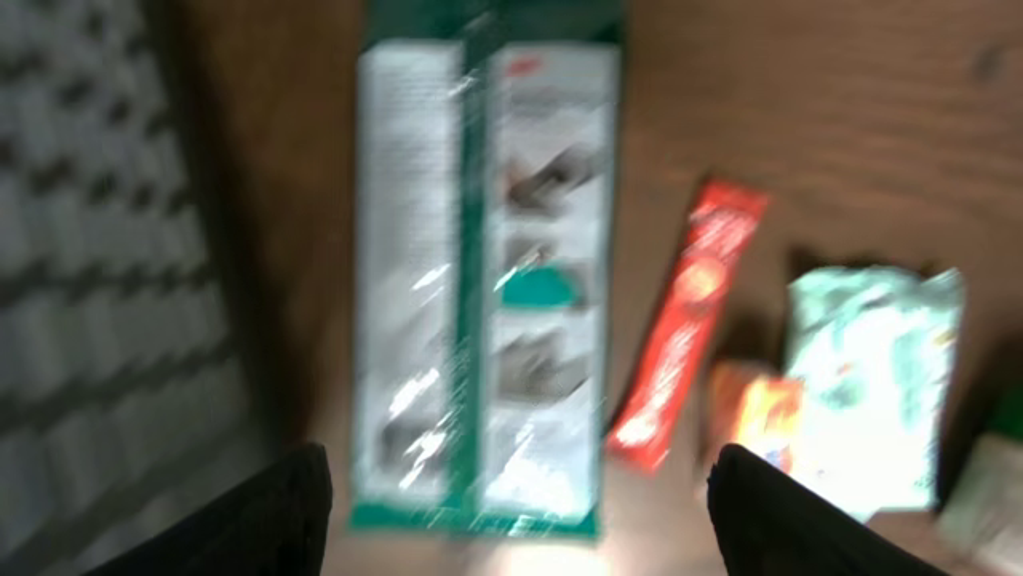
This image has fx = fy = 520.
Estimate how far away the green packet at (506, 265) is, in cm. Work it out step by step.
True size ≈ 13.0 cm
Edge pixels: (358, 259), (605, 270)
Size in pixels = √((605 - 358)² + (270 - 259)²) = 247 px
Depth = focal length · true size / size in pixels = 520 · 13.0 / 247 = 27.4 cm
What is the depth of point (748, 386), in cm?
23.1
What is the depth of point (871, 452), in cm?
25.3
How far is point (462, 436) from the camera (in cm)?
27.2
